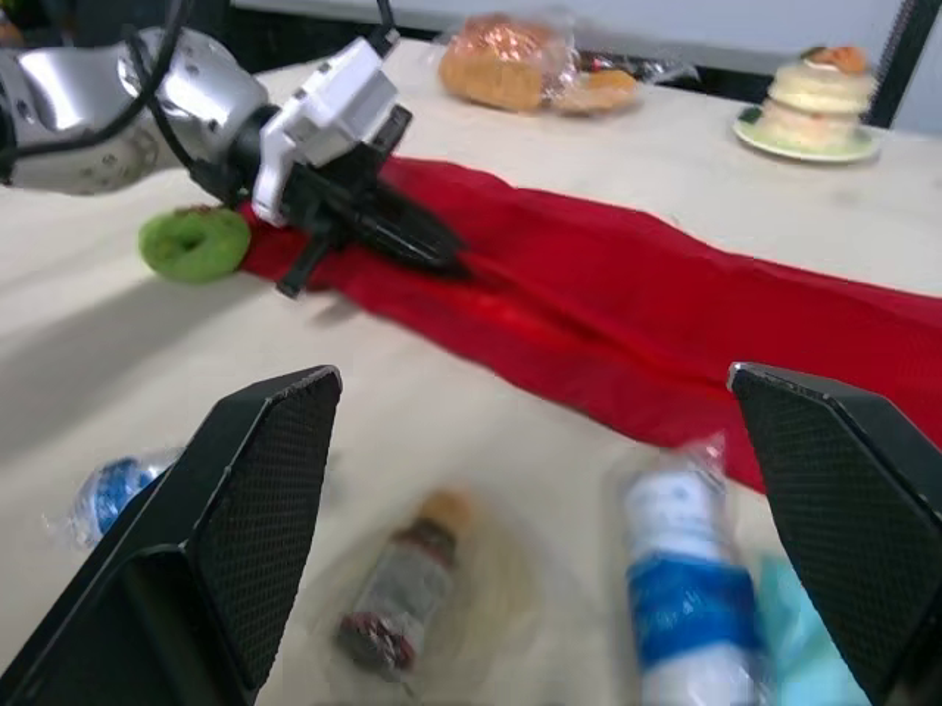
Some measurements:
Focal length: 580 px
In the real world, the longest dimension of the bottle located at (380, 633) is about 6.6 cm.
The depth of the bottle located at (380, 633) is 16.9 cm.
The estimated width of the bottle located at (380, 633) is 2.5 cm.
